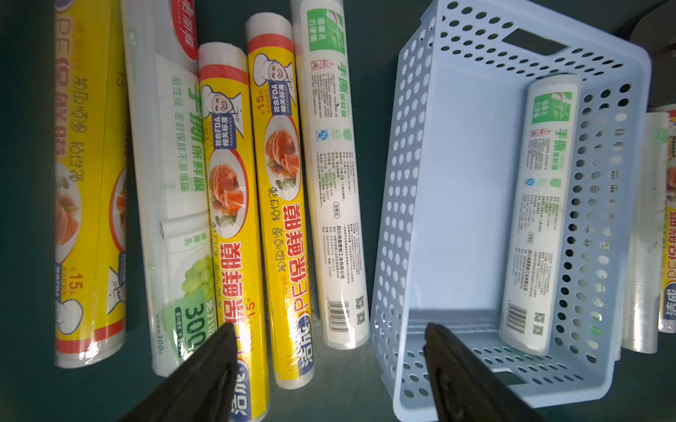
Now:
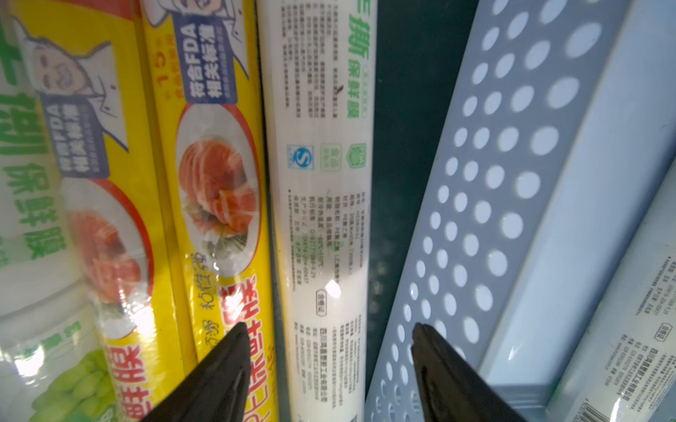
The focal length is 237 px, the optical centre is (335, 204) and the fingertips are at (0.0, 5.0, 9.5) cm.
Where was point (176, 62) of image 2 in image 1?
[268, 98]
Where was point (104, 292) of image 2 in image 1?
[226, 208]
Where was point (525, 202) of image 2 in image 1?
[421, 144]
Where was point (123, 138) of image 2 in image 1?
[242, 131]
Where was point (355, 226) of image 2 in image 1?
[349, 168]
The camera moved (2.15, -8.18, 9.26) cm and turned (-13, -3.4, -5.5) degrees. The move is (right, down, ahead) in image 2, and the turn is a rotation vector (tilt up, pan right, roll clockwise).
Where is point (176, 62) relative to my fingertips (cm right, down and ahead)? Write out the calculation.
Same point in image 1: (268, 98)
Lens distortion: small
With the camera's turn undone = (268, 98) rotated by (13, 3.4, 5.5) degrees = (289, 21)
Parallax in x = 289 − 176 = 113 px
Pixels from centre = 289 − 335 = -46 px
Depth = (focal length × move right − pixels from centre × move ahead) / parallax = (237 × 2.15 − (-46) × 9.26) / 113 = (509.55 − (-425.96)) / 113 = 935.51 / 113 = 8.3 cm
Right of the camera ≈ -5.5 cm
Down from the camera ≈ -4.6 cm
Offset = (right, down, depth) − fingertips = (-5.5, -4.6, 8.3) − (0.0, 5.0, 9.5) = (-5.5, -9.6, -1.2) cm
Between the fingers? no
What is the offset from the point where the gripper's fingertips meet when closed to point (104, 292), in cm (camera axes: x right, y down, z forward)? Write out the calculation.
Same point in image 1: (226, 208)
Lens distortion: small
With the camera's turn undone = (226, 208) rotated by (13, 3.4, 5.5) degrees = (243, 144)
Parallax in y = 144 − 292 = -148 px
Pixels from centre = 144 − 204 = -60 px
Depth = (focal length × move down − pixels from centre × move ahead) / parallax = (237 × (-8.18) − (-60) × 9.26) / (-148) = (-1938.66 − (-555.6)) / (-148) = -1383.06 / (-148) = 9.3 cm
Right of the camera ≈ -9.1 cm
Down from the camera ≈ 3.3 cm
Offset = (right, down, depth) − fingertips = (-9.1, 3.3, 9.3) − (0.0, 5.0, 9.5) = (-9.1, -1.7, -0.2) cm
Between the fingers? no
